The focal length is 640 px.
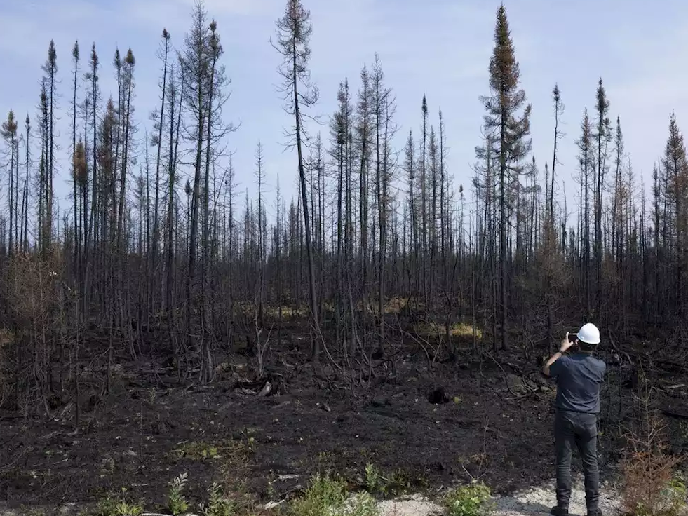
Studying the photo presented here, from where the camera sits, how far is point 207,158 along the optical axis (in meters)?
15.8

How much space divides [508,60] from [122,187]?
13328 mm

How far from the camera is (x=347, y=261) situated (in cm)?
1716

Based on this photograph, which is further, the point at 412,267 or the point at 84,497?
the point at 412,267

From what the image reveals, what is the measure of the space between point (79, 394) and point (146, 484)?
16.1ft

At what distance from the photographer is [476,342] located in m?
20.3

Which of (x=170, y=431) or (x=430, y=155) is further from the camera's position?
(x=430, y=155)

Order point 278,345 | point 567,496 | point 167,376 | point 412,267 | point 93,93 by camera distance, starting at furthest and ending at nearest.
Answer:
1. point 412,267
2. point 93,93
3. point 278,345
4. point 167,376
5. point 567,496

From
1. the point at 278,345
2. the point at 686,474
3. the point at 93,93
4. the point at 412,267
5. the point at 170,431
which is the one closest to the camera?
the point at 686,474

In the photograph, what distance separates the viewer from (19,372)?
10.2 metres

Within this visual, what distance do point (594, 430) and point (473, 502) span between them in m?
1.35

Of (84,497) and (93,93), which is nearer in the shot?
(84,497)

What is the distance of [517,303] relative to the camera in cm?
2706

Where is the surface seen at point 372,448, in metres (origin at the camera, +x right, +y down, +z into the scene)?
(0.41, 2.76, 9.27)

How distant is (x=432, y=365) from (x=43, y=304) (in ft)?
30.5

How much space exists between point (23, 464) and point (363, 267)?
40.7 feet

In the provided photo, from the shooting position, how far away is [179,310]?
18.9m

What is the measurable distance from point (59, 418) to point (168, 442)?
7.86 ft

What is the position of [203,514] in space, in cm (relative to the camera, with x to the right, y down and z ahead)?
(-142, 259, 651)

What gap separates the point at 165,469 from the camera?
815 cm

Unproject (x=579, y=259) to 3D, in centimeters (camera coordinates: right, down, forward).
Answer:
(1269, 6, 3424)

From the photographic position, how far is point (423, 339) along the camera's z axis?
19735 mm

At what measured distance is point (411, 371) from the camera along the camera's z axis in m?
15.5
